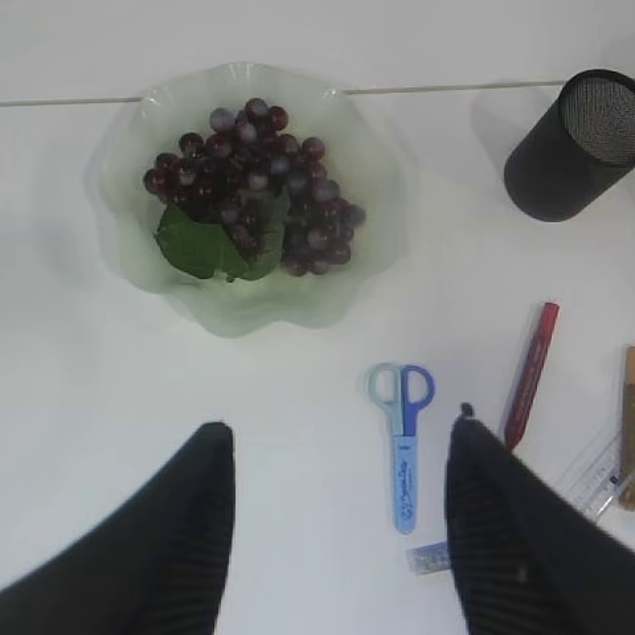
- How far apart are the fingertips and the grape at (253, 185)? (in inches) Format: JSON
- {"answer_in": 15.5}
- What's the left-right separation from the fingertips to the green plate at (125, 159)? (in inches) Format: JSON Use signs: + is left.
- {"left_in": 6.0}
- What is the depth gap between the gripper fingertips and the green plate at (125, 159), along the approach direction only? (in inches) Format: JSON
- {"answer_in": 14.7}
